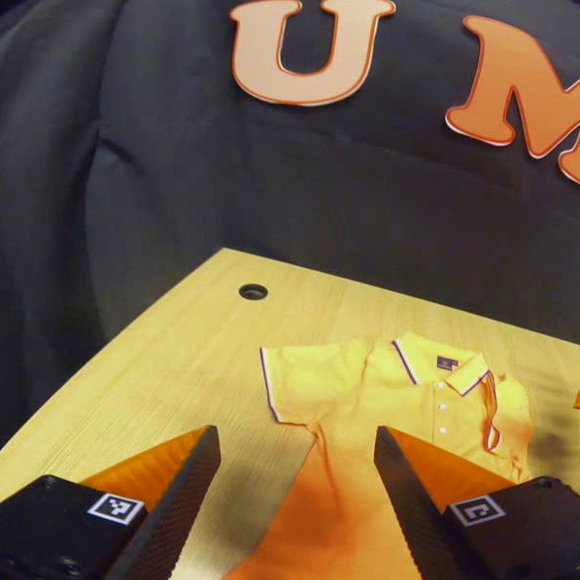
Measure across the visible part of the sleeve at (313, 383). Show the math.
Actual size ≈ 13.2 cm
Opposite edges: (265, 388), (361, 380)
Size in pixels = √((361 - 265)² + (388 - 380)²) = 96 px
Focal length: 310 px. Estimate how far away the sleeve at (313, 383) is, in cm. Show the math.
Depth = focal length · actual size / size in pixels = 310 · 13.2 / 96 = 42.6 cm
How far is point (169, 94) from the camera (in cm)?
48.4
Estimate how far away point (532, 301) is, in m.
0.542
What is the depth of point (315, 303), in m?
0.585
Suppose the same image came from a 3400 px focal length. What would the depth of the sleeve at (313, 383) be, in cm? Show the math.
Depth = focal length · actual size / size in pixels = 3400 · 13.2 / 96 = 467.5 cm
